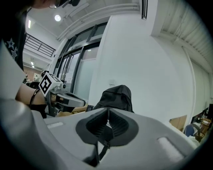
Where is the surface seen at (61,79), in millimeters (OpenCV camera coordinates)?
(-1805, -180, 1587)

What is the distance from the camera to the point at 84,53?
60.49 inches

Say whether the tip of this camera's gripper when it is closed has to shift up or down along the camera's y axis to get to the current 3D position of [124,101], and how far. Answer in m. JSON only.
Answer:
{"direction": "down", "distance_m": 0.042}

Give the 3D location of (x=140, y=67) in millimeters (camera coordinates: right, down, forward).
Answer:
(495, -251, 632)

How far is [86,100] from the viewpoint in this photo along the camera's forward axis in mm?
1190

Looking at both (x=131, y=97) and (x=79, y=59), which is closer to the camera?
(x=131, y=97)

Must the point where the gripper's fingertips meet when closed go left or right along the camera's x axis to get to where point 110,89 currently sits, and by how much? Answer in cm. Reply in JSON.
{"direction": "right", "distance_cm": 2.9}

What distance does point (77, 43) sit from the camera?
75.92 inches

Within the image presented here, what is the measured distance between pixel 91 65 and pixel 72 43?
2.749 metres

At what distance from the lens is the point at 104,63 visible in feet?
2.688

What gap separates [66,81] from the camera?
1532mm

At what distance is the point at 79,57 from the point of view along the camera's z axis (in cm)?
142.6

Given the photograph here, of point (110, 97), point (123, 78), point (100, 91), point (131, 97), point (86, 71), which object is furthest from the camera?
point (86, 71)

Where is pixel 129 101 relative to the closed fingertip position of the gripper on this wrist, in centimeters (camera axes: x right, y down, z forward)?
(11.4, 2.9, 12.1)

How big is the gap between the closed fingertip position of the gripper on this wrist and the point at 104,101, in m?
0.240

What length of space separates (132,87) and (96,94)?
540 mm

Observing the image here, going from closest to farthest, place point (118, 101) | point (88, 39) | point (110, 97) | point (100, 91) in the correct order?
point (118, 101) → point (110, 97) → point (100, 91) → point (88, 39)

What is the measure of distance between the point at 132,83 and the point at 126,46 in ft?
2.205

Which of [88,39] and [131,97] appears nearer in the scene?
[131,97]

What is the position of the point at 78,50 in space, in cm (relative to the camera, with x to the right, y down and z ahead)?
(-113.8, -133.3, 159.8)

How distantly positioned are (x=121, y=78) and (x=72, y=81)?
1.392 meters

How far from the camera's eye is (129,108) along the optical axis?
0.688 feet

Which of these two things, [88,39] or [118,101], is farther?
[88,39]

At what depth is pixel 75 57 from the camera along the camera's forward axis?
162.2 cm

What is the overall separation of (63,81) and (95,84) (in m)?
1.678

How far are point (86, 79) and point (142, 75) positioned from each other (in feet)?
4.010

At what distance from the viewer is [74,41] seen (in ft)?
7.034
